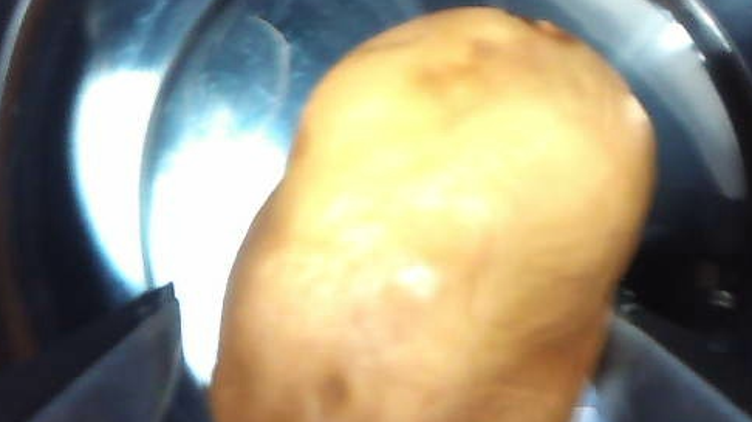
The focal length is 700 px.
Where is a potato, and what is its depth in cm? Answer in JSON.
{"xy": [432, 260], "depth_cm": 8.8}
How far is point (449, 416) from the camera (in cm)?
8.7
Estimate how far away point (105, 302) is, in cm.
15.6
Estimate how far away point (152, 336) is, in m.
0.113
